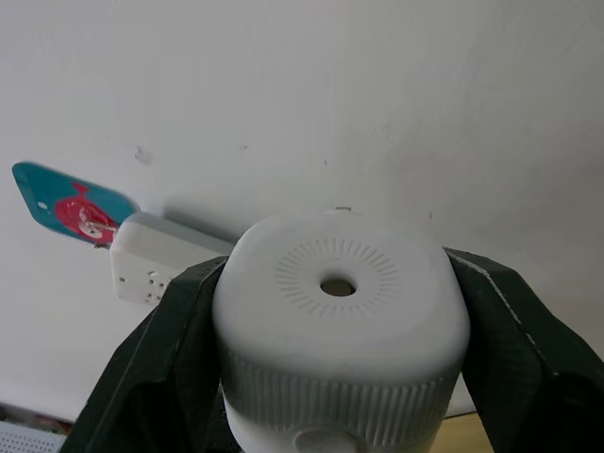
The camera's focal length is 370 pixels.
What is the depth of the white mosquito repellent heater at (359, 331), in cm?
7.3
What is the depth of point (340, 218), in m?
0.101
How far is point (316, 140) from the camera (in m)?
0.162
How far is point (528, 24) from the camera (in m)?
0.119
